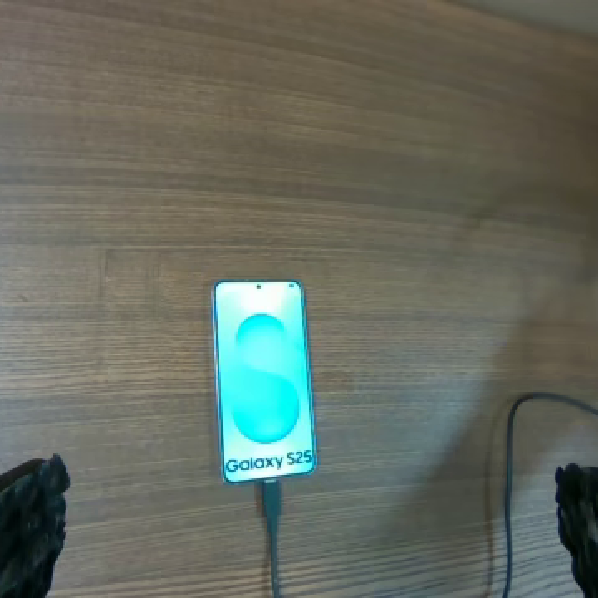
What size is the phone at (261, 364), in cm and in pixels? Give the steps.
Real size ≈ 14.4 cm
Opposite edges: (256, 280), (270, 477)
Size in pixels = √((270 - 256)² + (477 - 280)²) = 197 px
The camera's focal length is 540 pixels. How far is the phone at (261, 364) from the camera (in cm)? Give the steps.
Distance from the camera = focal length × real size / size in pixels = 540 × 14.4 / 197 = 39.5 cm
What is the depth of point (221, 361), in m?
0.389
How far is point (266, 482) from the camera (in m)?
0.386
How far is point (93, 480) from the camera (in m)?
0.348
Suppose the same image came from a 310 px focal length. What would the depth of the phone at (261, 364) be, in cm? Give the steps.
Distance from the camera = focal length × real size / size in pixels = 310 × 14.4 / 197 = 22.7 cm
